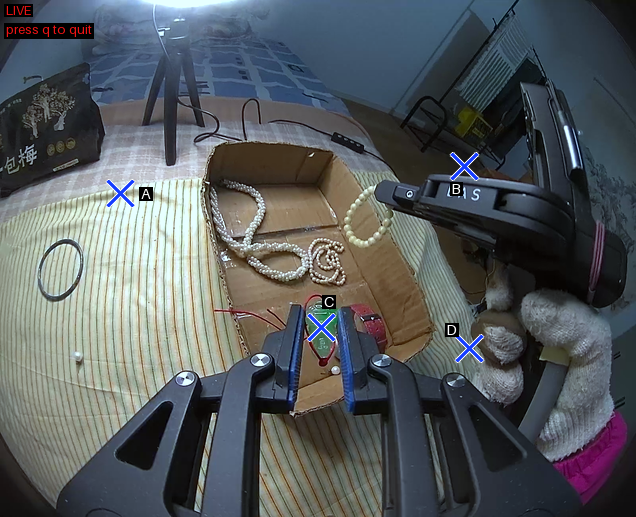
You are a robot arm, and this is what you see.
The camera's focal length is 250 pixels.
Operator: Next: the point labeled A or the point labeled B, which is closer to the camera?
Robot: The point labeled A.
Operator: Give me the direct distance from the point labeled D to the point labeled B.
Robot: Roughly 224.4 cm.
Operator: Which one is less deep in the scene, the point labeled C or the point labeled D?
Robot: The point labeled C.
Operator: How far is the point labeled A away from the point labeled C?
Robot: Roughly 27.5 cm.
